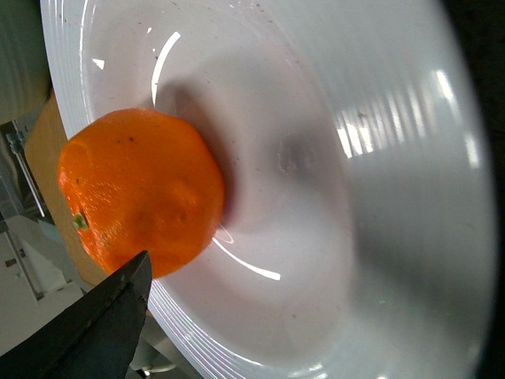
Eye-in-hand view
1. Hey, how wide's the orange near (140, 177)? Give it in cm.
6.0 cm
2. I want the one farther from the camera, the orange near (140, 177) or the plate near (392, 179).
The orange
